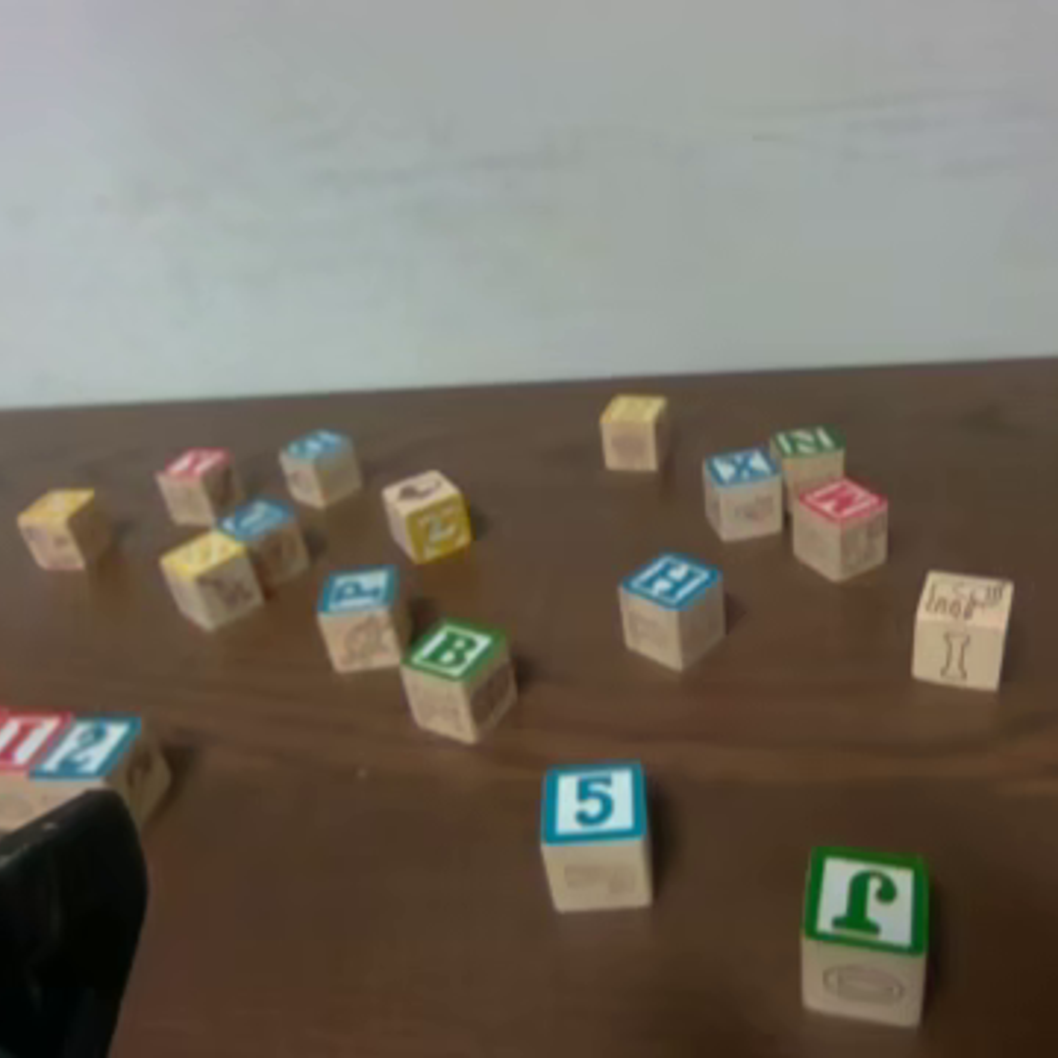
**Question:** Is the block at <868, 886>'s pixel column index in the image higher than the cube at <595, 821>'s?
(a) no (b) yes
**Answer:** (b) yes

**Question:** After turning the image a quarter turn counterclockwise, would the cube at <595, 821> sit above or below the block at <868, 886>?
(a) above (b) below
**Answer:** (b) below

